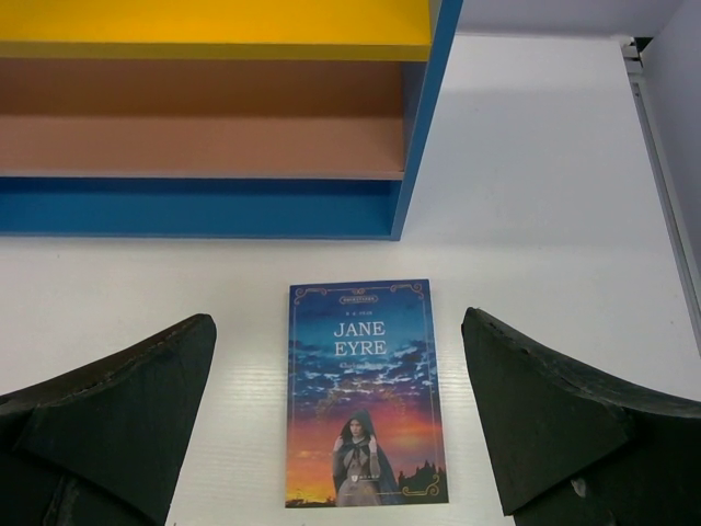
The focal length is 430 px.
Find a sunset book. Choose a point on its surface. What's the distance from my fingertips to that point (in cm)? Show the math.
Where the fingertips would meet: at (337, 321), depth: about 14.9 cm
Sunset book: at (364, 400), depth: about 40.5 cm
Forward = object depth - fingertip depth = 40.5 - 14.9 = 25.6 cm
Right of the fingertips: about 1.6 cm
Down from the fingertips: about 10.7 cm
Distance = sqrt(forward^2 + right^2 + down^2) = sqrt(25.6^2 + 1.6^2 + 10.7^2) = 27.8 cm
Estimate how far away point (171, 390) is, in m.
0.113
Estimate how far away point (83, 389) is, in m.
0.083
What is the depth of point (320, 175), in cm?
36.9
